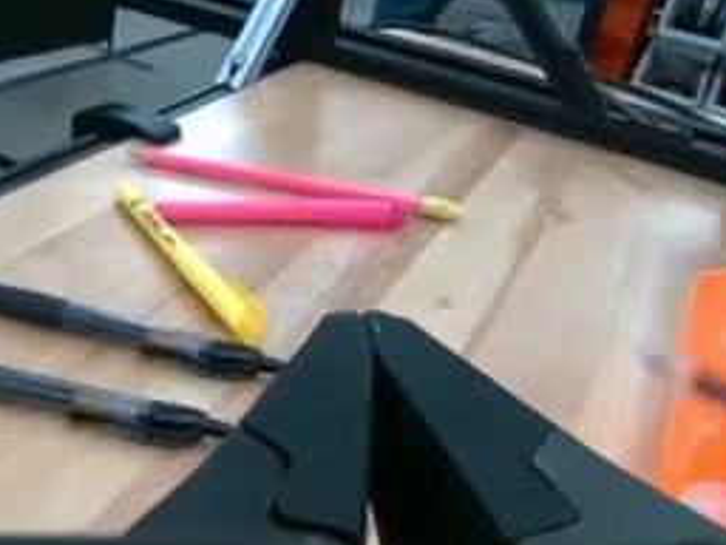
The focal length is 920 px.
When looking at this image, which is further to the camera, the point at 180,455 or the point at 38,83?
the point at 38,83

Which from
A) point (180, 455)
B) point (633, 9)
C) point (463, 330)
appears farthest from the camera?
point (633, 9)

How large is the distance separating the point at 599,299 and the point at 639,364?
0.054m

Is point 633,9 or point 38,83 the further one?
point 38,83

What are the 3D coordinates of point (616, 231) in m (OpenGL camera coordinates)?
(0.142, 0.025, -0.539)

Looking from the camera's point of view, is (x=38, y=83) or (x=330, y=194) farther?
(x=38, y=83)

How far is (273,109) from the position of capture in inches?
23.80

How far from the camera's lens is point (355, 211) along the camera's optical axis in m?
0.475

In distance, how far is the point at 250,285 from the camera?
1.324 feet

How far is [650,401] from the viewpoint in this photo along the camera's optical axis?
39.0cm

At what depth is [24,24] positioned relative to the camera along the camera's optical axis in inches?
102.19

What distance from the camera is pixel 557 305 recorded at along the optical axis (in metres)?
0.445

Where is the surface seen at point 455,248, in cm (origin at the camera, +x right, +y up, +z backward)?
(4.5, 1.3, -47.8)

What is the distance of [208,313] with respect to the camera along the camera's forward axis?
37.5 centimetres

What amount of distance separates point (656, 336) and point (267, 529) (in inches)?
15.90

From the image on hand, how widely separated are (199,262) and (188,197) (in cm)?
8.2

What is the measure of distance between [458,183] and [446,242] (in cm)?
8.8

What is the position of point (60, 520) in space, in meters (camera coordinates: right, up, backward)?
(-0.087, -0.071, -0.265)

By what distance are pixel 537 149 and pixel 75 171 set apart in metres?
0.319

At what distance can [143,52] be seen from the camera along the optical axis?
307.4 centimetres

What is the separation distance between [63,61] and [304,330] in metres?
2.704

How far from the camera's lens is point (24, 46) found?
263.3 cm

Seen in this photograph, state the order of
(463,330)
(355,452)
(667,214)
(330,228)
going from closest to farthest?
(355,452) → (463,330) → (330,228) → (667,214)
